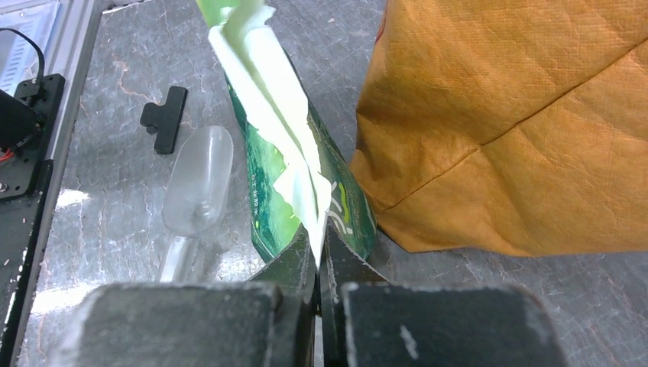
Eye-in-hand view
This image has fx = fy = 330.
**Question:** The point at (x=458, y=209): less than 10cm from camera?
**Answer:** no

